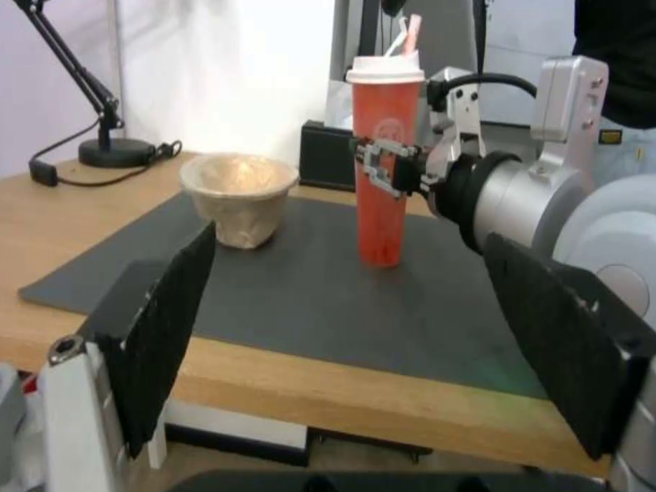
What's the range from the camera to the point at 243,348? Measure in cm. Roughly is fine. I'd estimate 29 cm.
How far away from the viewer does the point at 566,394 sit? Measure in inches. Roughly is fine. Close to 4 in.
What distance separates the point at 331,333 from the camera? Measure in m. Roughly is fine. Close to 0.32 m.
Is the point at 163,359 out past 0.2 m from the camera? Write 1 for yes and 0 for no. 0
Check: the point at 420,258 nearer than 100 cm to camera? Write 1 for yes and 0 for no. 1
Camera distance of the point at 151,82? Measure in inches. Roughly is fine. The point at 151,82 sits about 34 in away.
